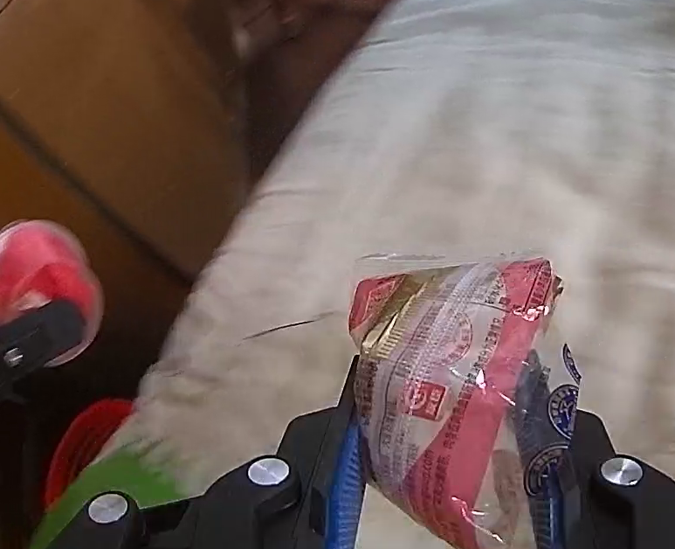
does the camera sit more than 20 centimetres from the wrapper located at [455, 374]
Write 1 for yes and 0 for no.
0
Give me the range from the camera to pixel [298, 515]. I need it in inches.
The depth is 3.1 inches.
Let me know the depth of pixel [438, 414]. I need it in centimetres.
That's 9.3 centimetres.
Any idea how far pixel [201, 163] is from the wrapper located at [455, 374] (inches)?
Looks like 38.7 inches.
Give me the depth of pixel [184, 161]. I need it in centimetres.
Somewhere near 93.3 centimetres.
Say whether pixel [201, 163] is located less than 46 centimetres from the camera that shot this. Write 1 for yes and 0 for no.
0
